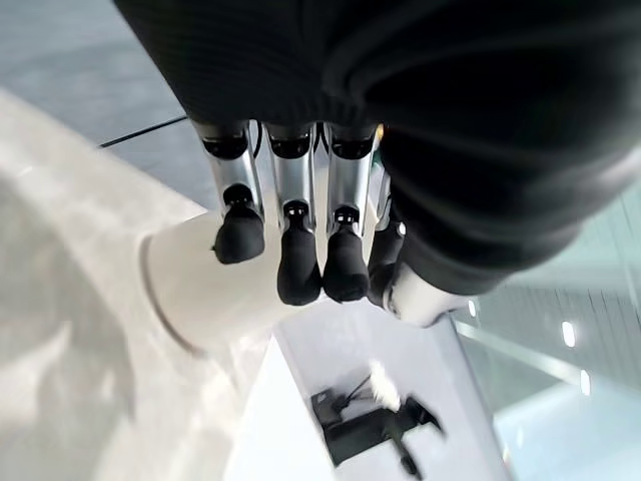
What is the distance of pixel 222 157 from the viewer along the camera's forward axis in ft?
0.396

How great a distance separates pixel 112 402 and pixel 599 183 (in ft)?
0.524

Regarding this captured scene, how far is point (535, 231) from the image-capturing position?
61 millimetres

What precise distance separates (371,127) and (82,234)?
5.36 inches

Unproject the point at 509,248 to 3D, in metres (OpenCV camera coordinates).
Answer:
(0.038, -0.002, 0.066)

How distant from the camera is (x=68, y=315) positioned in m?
0.119

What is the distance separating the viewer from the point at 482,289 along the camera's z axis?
90 mm

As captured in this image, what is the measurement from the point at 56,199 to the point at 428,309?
16.1 centimetres

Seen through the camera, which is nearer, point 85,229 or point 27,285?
point 27,285

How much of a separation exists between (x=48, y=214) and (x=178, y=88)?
0.104 metres

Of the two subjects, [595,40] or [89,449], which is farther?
[89,449]

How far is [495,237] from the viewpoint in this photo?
0.213 feet

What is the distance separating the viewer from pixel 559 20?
0.038m

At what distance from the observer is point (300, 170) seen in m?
0.136

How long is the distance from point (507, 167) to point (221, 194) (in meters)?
0.108

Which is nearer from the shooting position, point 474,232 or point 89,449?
point 474,232

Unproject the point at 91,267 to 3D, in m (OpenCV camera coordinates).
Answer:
(-0.106, 0.004, 0.143)

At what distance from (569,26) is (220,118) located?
6.9cm

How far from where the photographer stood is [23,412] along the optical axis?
0.088m

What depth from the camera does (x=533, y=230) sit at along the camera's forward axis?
6.1cm

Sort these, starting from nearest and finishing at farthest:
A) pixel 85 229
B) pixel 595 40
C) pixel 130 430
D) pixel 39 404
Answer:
pixel 595 40 → pixel 39 404 → pixel 130 430 → pixel 85 229

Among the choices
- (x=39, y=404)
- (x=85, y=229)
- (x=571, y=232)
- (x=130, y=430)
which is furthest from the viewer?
(x=85, y=229)

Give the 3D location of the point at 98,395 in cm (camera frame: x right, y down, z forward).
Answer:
(-8.4, 5.0, 11.7)
